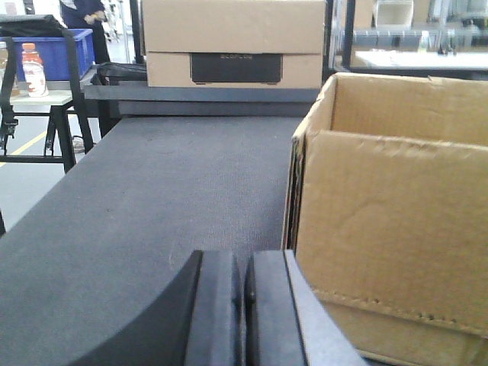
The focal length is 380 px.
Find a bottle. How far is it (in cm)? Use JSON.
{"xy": [33, 66], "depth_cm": 149.7}
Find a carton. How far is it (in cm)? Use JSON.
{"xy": [386, 213], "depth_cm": 27.2}
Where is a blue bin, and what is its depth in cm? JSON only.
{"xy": [51, 47], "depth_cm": 158.7}
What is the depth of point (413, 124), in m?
0.542
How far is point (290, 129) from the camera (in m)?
0.953
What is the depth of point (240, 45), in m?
1.053
